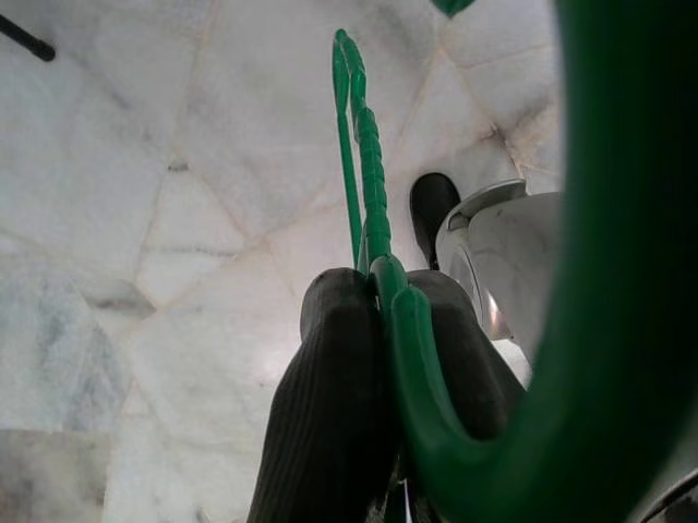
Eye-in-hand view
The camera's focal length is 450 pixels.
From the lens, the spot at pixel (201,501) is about 30 inches away.
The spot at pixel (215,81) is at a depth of 24 inches.
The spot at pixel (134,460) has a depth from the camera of 30 inches.
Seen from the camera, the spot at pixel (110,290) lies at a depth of 28 inches.
